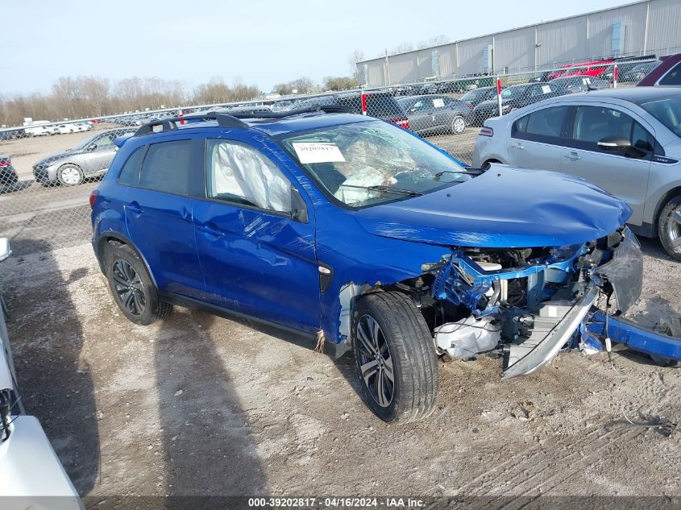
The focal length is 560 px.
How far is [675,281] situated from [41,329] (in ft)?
19.8

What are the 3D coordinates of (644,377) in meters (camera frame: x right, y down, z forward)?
(2.00, 0.81, 3.67)

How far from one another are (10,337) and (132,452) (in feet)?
9.16

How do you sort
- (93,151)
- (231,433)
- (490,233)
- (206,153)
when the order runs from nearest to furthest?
(490,233), (231,433), (206,153), (93,151)

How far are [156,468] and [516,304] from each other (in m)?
2.38

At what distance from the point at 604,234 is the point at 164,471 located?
2858 mm

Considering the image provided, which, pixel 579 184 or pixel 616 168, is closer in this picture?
pixel 579 184

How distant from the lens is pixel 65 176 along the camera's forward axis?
15.9 m

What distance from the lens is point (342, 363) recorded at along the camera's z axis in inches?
168

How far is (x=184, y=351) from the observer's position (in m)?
4.77

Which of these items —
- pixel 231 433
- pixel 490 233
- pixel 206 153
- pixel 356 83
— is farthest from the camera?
pixel 356 83

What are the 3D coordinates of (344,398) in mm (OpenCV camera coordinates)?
(28, 982, 3814)

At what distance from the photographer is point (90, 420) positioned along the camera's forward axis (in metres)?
3.88

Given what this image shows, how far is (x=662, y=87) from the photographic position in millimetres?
6375

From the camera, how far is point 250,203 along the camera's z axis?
3.94 meters

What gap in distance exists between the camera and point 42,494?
6.73 feet

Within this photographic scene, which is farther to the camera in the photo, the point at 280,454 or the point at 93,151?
the point at 93,151

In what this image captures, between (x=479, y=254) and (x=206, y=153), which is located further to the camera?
(x=206, y=153)

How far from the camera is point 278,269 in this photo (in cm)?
375

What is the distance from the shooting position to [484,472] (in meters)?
2.99

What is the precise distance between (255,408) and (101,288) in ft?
12.2

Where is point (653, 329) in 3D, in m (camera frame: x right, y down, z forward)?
(1.97, 0.47, 3.51)

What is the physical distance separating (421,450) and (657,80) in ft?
29.0
